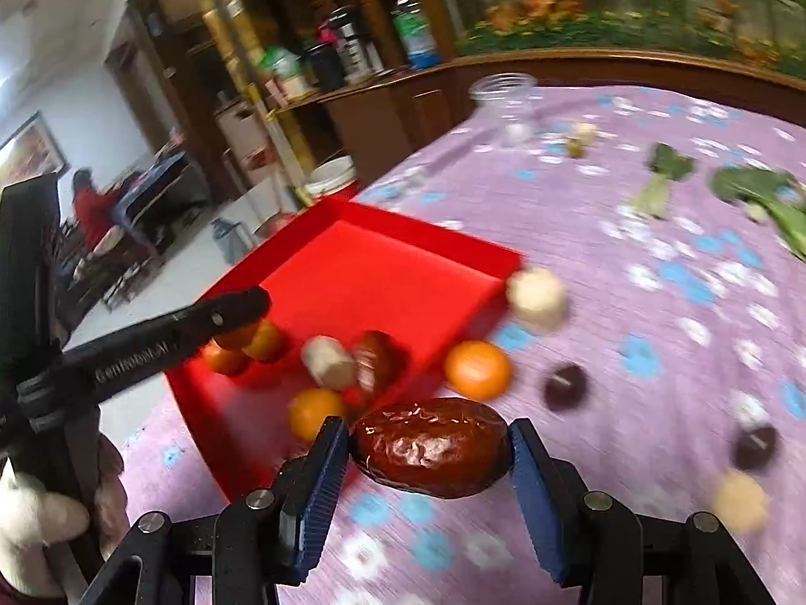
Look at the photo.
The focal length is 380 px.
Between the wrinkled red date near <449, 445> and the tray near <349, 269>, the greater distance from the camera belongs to the tray.
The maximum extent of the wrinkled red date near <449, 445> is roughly 47 mm.
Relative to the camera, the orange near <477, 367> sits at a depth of 203 mm.
